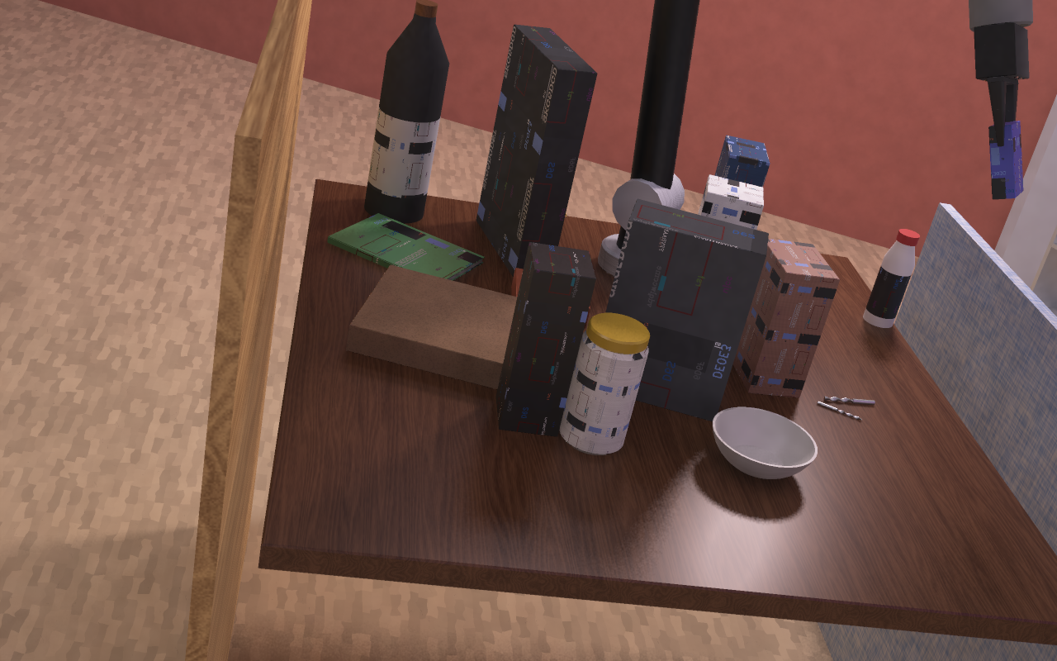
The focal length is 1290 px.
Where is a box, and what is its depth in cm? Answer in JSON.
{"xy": [544, 339], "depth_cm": 138.0}
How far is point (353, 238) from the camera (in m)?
1.770
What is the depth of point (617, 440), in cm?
141.8
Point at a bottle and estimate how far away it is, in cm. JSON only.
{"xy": [408, 120], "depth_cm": 179.3}
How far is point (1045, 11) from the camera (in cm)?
367.0
